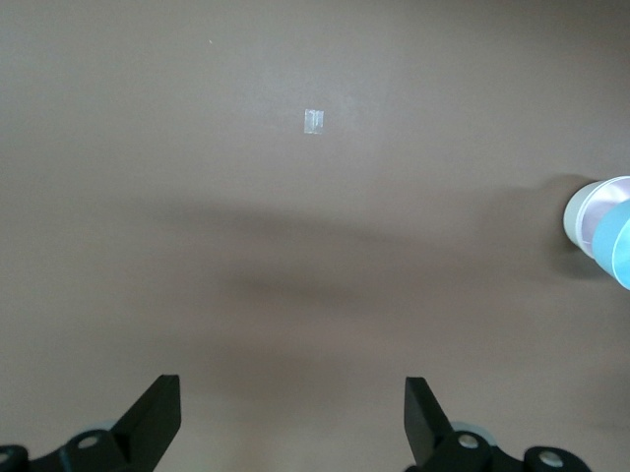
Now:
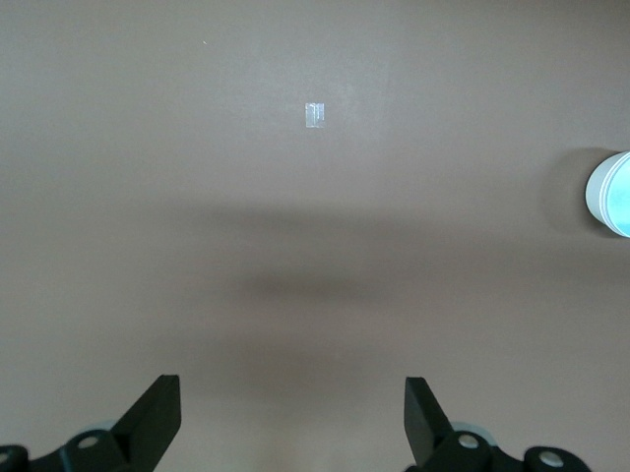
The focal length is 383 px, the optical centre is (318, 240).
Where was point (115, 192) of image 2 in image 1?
[108, 181]
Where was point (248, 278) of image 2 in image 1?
[236, 277]
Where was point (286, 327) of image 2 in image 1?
[270, 328]
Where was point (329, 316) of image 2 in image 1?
[313, 319]
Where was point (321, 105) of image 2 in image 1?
[320, 113]
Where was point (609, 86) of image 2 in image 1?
[591, 118]
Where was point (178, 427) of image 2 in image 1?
on the gripper
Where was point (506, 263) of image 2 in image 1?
[486, 277]
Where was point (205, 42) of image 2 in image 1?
[211, 41]
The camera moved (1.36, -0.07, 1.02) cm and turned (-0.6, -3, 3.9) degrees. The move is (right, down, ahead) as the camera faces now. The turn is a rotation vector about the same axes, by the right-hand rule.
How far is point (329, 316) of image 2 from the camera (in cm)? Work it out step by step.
Match in image 1: (313, 319)
Lens distortion: small
With the camera's turn undone = (313, 319) rotated by (0.6, 3, -3.9) degrees = (338, 314)
Parallax in x = 338 - 329 = 9 px, too small to triangulate
Estimated depth ~ 55.9 cm
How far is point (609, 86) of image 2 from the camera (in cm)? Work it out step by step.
Match in image 1: (591, 118)
Lens distortion: small
With the camera's turn undone = (591, 118) rotated by (0.6, 3, -3.9) degrees = (614, 89)
Parallax in x = 614 - 609 = 5 px, too small to triangulate
Estimated depth ~ 48.5 cm
